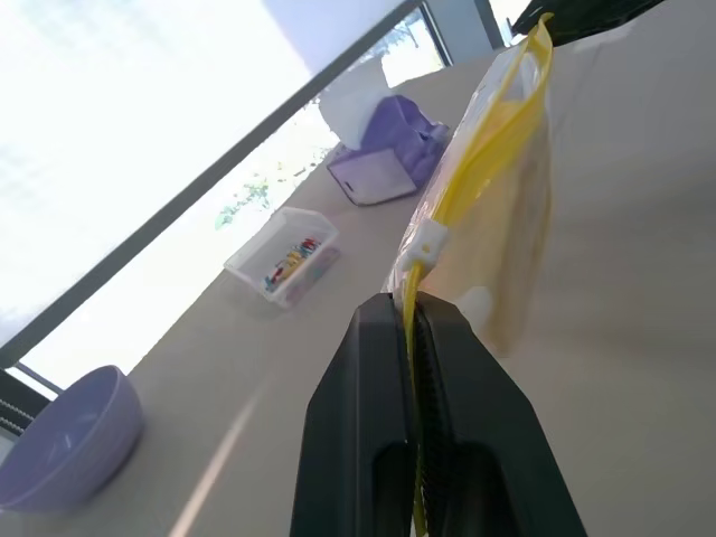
Question: How far apart are pixel <426, 496> and pixel <327, 283> in real space, point to point, in m?
Answer: Approximately 0.364m

Question: How far from the camera would you say pixel <79, 38> is, in m?
Answer: Approximately 0.639m

Question: Tell me the distance from the camera to pixel <426, 496>. Report lengths in m.
Answer: Approximately 0.069m

Question: Depth to pixel <300, 312>, please. Report lengths in m.
Answer: Approximately 0.418m

Question: Pixel <100, 375> closer than 0.3m to the lens? True or false?
Answer: False

Question: Is pixel <95, 239> nearer to the camera than pixel <327, 283>, or the other way round?
Answer: Pixel <327, 283>

Question: Let me check the distance from pixel <100, 375> to pixel <101, 236>. Report lengths in m.
Answer: Approximately 0.341m

Question: Report the depth value at pixel <101, 236>. Report lengths in m.
Answer: Approximately 0.696m

